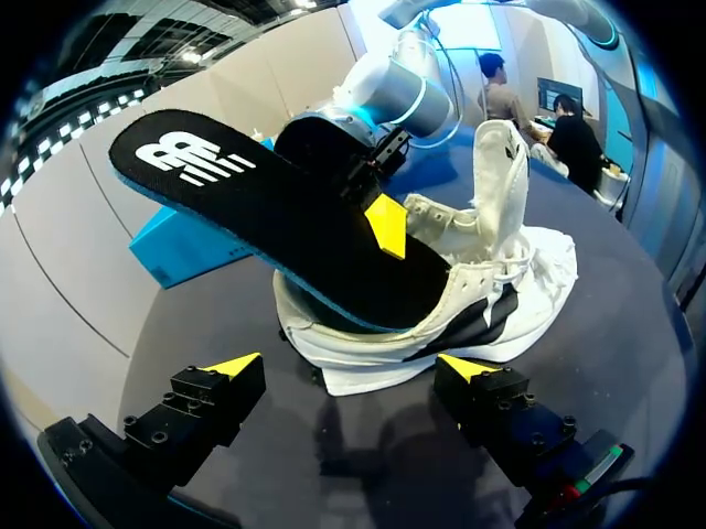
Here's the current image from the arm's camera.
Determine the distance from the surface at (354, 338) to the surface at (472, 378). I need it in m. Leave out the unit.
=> 0.08
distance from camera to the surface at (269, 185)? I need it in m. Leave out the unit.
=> 0.10
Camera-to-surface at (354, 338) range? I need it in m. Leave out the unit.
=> 0.14
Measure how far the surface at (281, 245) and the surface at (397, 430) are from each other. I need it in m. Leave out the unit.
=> 0.17
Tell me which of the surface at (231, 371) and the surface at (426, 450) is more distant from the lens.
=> surface at (426, 450)
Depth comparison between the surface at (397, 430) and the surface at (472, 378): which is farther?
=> surface at (397, 430)
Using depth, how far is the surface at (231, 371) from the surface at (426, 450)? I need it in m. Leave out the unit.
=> 0.16
